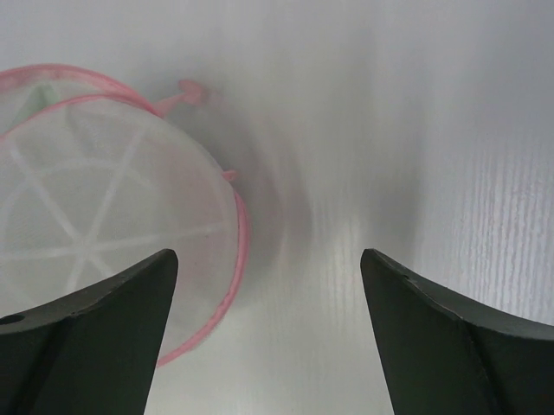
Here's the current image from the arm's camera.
Determine whether the spot at pixel (373, 149) is positioned at a distance of less than 13 centimeters from the camera. True or false?
False
Determine whether the spot at pixel (209, 283) is positioned at a distance of less than 10 centimeters from the camera. True or false?
False
Determine whether the spot at pixel (61, 135) is positioned at a distance of less than 10 centimeters from the camera. True or false?
False
Determine whether the spot at pixel (502, 64) is positioned at a distance of less than 40 centimeters from the camera. True or false?
True
Determine whether the spot at pixel (101, 338) is positioned at a distance of less than 4.1 centimeters from the camera. True or false?
False
Determine whether the spot at pixel (484, 114) is positioned at a distance of less than 7.5 centimeters from the camera. True or false?
False
Say the depth of the spot at pixel (387, 199). (Unit: cm)
20.0 centimeters
